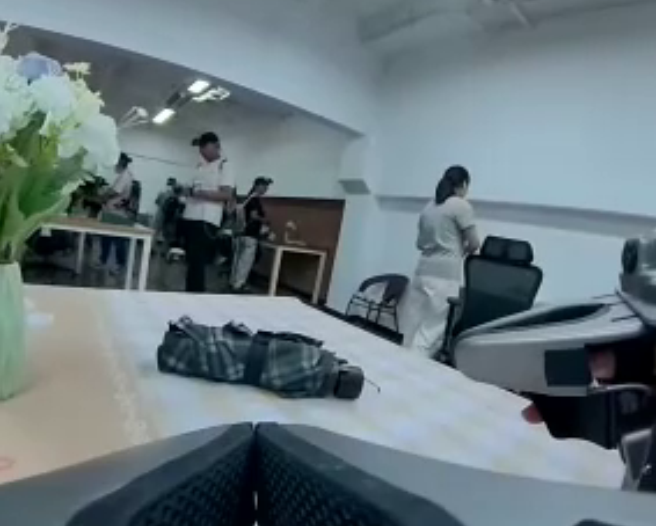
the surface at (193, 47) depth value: 8.3 feet
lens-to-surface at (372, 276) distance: 13.4 feet
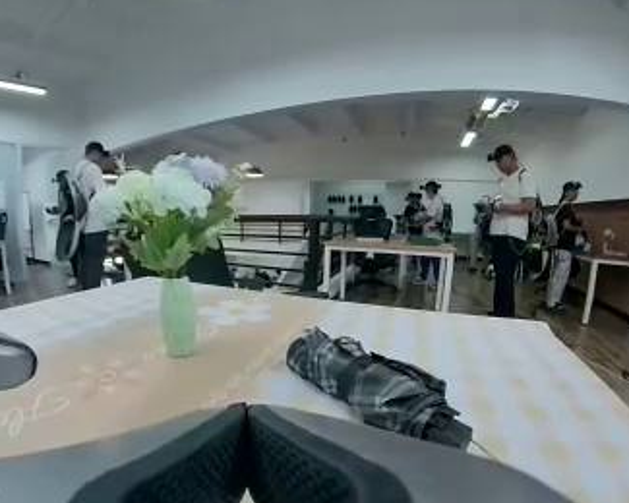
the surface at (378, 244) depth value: 10.3 feet
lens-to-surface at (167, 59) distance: 10.9 feet
